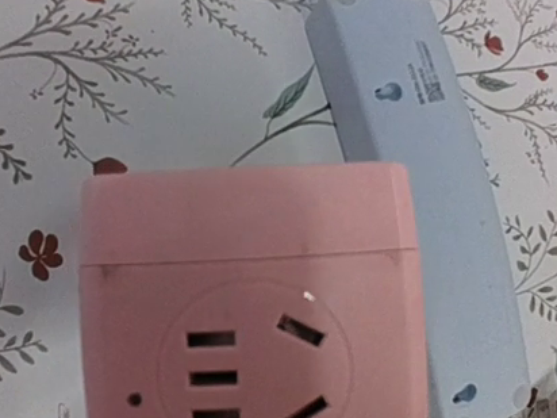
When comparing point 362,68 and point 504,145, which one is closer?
point 362,68

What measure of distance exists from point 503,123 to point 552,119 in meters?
0.033

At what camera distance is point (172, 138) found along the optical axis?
16.0 cm

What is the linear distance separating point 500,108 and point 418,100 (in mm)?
65

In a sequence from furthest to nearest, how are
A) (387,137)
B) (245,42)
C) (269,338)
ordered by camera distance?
(245,42) → (387,137) → (269,338)

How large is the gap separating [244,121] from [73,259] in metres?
0.079

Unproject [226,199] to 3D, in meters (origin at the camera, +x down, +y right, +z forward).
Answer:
(-0.002, -0.008, 0.073)

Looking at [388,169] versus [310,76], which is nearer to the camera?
[388,169]

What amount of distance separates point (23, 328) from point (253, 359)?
4.69 inches

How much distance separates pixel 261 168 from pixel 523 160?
0.162 m

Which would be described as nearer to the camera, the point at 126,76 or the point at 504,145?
the point at 126,76

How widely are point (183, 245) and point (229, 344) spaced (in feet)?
0.056

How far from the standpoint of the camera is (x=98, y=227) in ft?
0.234

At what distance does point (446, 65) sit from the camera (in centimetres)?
15.2

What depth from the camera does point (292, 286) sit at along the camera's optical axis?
0.071 metres

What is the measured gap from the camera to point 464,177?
150 millimetres

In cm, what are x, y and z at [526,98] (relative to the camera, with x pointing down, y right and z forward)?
(-5.1, 11.7, 19.1)

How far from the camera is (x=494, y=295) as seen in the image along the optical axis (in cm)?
14.9

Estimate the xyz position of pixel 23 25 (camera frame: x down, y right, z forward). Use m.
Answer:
(-0.072, -0.099, 0.151)

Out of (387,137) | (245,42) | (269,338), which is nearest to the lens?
(269,338)

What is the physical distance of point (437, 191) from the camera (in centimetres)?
14.8

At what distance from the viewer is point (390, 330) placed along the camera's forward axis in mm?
71

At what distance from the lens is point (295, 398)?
6.8 cm
